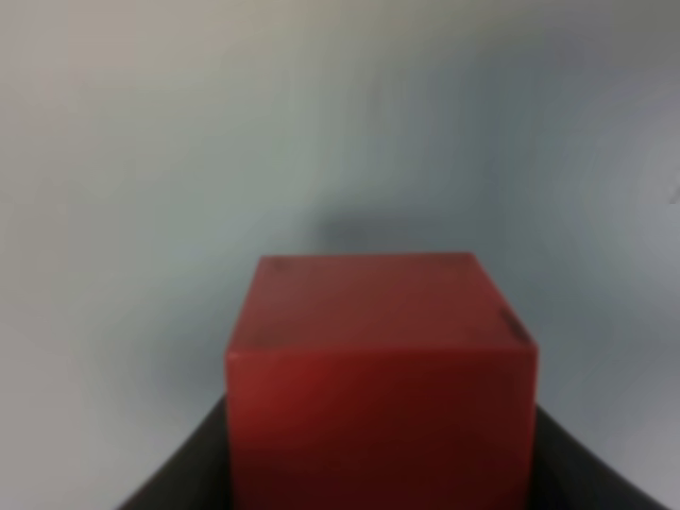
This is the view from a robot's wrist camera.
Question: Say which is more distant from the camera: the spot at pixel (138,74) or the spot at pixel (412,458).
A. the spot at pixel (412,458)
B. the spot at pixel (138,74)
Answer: B

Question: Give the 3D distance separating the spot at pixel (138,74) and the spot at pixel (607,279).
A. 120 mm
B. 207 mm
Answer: A

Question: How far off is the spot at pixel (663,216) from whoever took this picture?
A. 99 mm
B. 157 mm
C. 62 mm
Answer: B

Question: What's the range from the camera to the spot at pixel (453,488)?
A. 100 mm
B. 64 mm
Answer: A

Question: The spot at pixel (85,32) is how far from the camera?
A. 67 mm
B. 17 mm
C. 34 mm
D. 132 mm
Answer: D

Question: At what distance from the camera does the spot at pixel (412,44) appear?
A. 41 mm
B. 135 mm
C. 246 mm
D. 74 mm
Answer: B

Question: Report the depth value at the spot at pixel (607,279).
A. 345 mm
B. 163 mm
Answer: B

